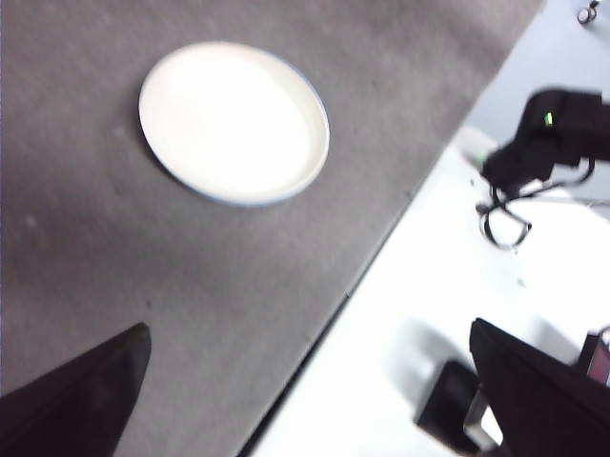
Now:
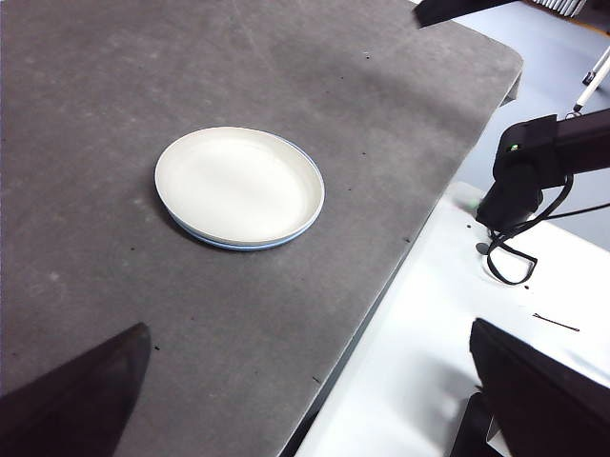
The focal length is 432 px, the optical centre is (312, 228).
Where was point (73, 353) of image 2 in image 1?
[61, 309]
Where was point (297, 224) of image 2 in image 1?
[298, 175]
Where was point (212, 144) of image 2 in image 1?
[203, 63]
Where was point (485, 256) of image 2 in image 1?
[483, 217]
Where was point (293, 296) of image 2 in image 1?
[287, 253]
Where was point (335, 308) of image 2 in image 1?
[329, 268]
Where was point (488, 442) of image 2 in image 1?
[464, 431]
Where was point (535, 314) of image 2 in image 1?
[519, 282]
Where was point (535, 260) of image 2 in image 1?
[529, 225]
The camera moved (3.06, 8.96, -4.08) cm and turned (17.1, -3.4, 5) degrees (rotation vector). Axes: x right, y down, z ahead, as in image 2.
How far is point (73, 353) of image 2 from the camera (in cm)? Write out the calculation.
In image 1: (61, 309)
Lens distortion: small
Corrected for the turn = (61, 309) rotated by (-17.1, 3.4, -5) degrees = (82, 473)
Shift in y = 473 - 353 = 120 px
Pixels from centre = 473 - 228 = 245 px
Depth = (focal length × move down - pixels from centre × move ahead) / shift = (432 × 8.96 - 245 × (-4.08)) / 120 = (3870.72 - (-999.6)) / 120 = 4870.32 / 120 = 40.6 cm
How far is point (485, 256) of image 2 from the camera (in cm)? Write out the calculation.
In image 1: (483, 217)
Lens distortion: small
Corrected for the turn = (483, 217) rotated by (-17.1, 3.4, -5) degrees = (524, 333)
Shift in y = 333 - 256 = 77 px
Pixels from centre = 333 - 228 = 105 px
Depth = (focal length × move down - pixels from centre × move ahead) / shift = (432 × 8.96 - 105 × (-4.08)) / 77 = (3870.72 - (-428.4)) / 77 = 4299.12 / 77 = 55.8 cm
